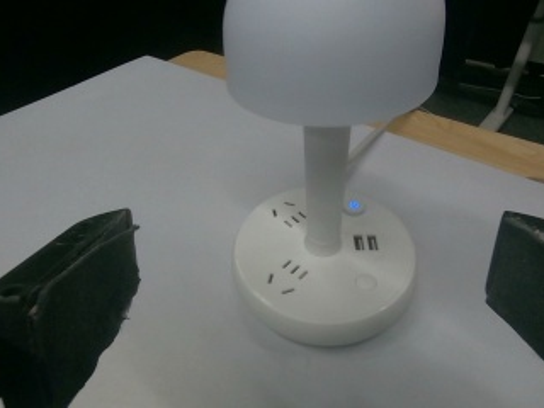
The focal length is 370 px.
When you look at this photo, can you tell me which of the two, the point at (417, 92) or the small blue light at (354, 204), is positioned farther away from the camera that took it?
small blue light at (354, 204)

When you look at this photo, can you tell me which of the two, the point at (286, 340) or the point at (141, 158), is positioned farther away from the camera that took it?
point at (141, 158)

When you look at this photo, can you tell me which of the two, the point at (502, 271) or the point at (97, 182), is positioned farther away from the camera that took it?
point at (97, 182)

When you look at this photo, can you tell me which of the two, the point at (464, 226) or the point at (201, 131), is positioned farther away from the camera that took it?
point at (201, 131)

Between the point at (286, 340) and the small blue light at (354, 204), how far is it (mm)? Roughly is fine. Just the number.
102

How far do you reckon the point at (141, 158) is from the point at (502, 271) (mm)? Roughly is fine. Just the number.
346

